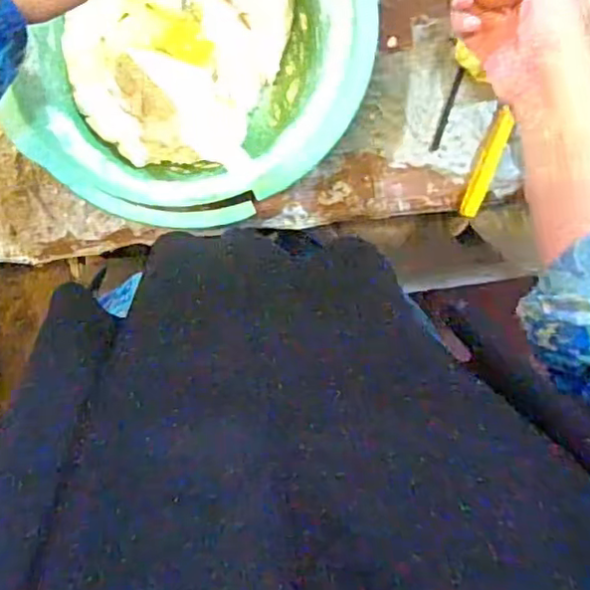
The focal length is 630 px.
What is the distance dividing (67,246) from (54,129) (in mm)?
147

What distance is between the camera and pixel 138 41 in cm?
50.8

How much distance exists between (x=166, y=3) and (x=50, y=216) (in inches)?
9.08

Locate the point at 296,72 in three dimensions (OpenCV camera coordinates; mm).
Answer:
(2, -205, 559)

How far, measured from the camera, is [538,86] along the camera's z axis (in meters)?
0.397

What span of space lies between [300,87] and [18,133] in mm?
255

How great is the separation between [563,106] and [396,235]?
0.679m

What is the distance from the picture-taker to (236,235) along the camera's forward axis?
691mm

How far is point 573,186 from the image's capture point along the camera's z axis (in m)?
0.400

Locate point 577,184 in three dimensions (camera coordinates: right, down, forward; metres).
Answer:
(0.161, -0.069, 0.398)

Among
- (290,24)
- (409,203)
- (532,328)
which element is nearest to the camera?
(532,328)

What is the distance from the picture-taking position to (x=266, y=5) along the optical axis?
0.516m

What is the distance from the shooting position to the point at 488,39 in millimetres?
445

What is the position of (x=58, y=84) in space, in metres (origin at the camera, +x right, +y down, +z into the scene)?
(-0.208, -0.186, 0.506)

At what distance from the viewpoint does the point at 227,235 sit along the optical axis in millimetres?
688

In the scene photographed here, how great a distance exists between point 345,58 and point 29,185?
31.7cm

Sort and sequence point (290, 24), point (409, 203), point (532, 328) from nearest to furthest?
point (532, 328), point (290, 24), point (409, 203)

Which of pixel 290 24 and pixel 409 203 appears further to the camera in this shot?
pixel 409 203

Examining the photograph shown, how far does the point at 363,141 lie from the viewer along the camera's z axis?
58.9 cm

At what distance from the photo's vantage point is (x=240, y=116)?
21.36 inches

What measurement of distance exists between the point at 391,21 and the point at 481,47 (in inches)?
5.73

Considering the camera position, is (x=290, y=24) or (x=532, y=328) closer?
(x=532, y=328)
